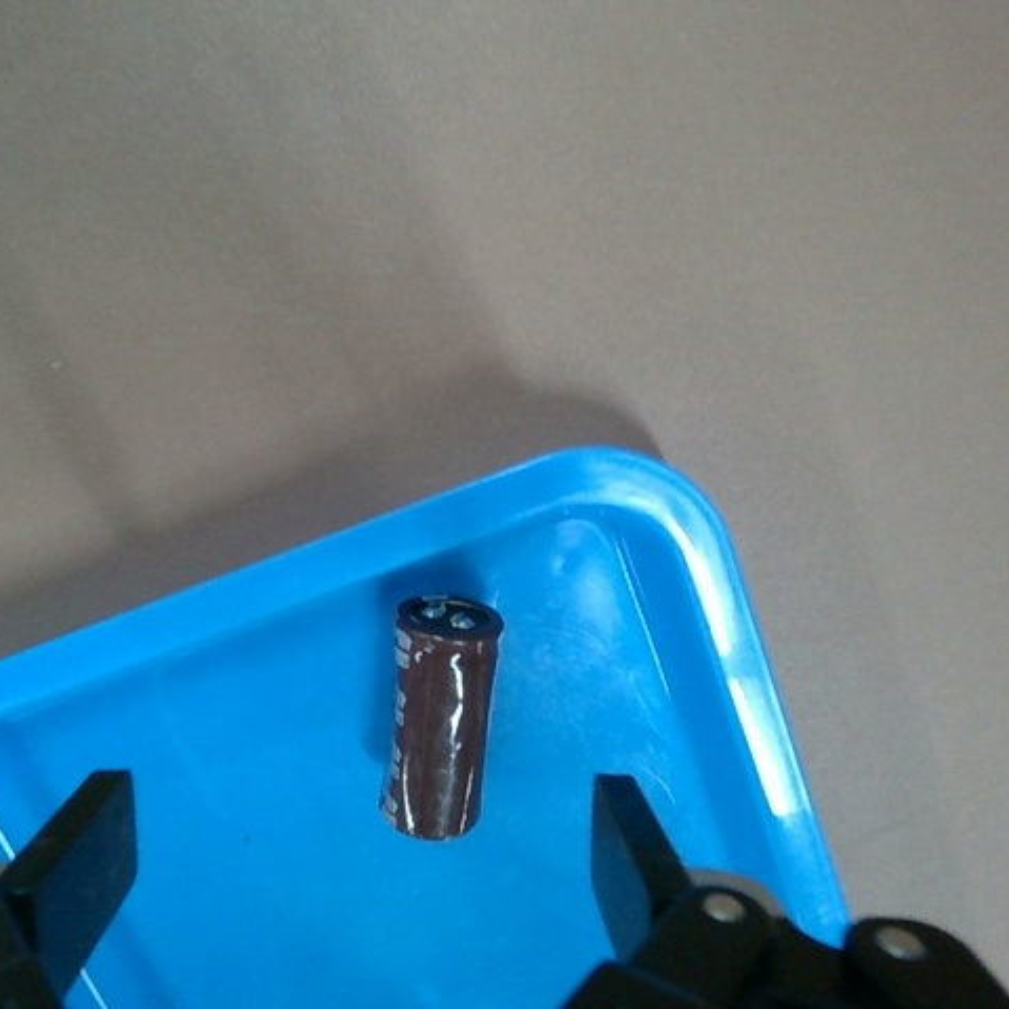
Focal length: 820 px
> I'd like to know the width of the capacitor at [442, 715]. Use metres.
~0.024 m
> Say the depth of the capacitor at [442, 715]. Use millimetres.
~212 mm
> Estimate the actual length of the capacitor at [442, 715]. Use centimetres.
~6.7 cm
